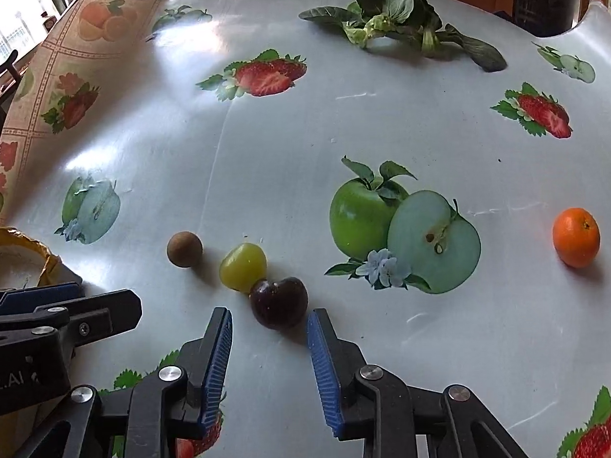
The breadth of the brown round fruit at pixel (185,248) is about 22mm.
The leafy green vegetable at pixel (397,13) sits 210mm from the camera.
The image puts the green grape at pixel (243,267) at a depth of 152mm.
